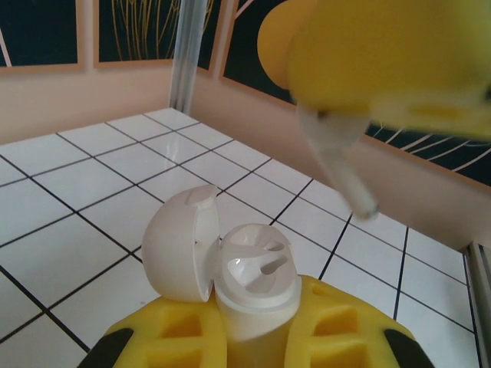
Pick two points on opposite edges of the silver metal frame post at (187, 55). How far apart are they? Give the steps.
Actual span ≈ 5.8 cm
Endpoints: (174, 54), (198, 57)
Apparent span = sqrt((198 - 174)^2 + (57 - 54)^2) = 24 px
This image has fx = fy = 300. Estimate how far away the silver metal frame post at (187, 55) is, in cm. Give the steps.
Distance from the camera = focal length * actual span / apparent span = 300 * 5.8 / 24 = 72.5 cm
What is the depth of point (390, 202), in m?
0.64
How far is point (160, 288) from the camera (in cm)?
6.8
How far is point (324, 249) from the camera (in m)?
0.45
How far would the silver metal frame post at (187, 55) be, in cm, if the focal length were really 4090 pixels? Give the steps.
Distance from the camera = focal length * actual span / apparent span = 4090 * 5.8 / 24 = 988.4 cm
